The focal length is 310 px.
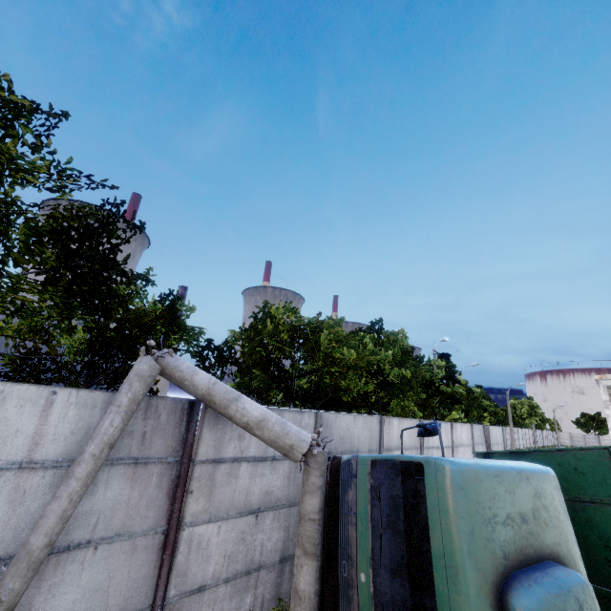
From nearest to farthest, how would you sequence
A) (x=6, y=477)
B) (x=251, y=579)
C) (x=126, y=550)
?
(x=6, y=477), (x=126, y=550), (x=251, y=579)

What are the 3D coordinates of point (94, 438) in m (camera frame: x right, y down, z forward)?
(-2.75, 1.73, 3.97)

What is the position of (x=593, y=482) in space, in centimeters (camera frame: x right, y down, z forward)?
(389, 239, 413)

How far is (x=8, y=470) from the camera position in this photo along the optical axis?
3.57 metres

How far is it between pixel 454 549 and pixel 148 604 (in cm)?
429

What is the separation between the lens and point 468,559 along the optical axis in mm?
3229

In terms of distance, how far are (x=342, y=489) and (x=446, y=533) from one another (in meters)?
1.82

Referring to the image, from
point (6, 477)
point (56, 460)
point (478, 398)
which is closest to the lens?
point (6, 477)

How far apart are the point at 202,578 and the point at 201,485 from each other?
1395mm

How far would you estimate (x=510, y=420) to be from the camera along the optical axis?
46062 millimetres

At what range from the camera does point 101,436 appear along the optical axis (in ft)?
13.1

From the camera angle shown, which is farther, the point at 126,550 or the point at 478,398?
the point at 478,398

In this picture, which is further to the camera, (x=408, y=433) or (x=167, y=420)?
(x=408, y=433)

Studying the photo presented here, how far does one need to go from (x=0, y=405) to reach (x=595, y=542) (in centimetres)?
766

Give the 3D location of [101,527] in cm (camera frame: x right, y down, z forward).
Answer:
(-273, 298, 410)

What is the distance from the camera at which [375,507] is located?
14.0 ft

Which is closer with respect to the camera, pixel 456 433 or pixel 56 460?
pixel 56 460

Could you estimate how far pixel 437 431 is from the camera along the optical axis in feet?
14.0

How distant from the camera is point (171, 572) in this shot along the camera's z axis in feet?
14.9

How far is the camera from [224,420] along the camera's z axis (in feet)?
17.6

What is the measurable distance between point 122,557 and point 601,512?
644 cm

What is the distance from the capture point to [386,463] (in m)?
4.48

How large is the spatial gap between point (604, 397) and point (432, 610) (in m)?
29.8
